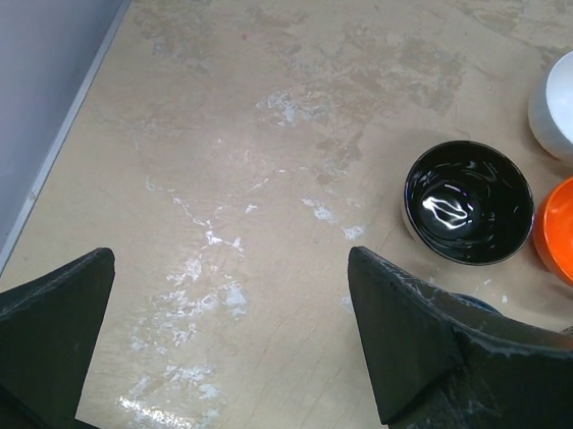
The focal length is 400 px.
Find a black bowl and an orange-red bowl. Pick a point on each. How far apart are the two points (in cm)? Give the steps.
Black bowl: at (467, 197), depth ≈ 38.2 cm
Orange-red bowl: at (554, 221), depth ≈ 37.2 cm
Gap across the image ≈ 8.1 cm
Depth gap = 38.2 - 37.2 = 1.0 cm
Distance = √(gap across the image² + depth gap²) = √(8.1² + 1.0²) = 8.2 cm
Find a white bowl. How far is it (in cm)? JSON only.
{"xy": [551, 100], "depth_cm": 39.5}
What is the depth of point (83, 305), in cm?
12.1
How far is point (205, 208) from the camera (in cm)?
40.6
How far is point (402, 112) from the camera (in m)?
0.429
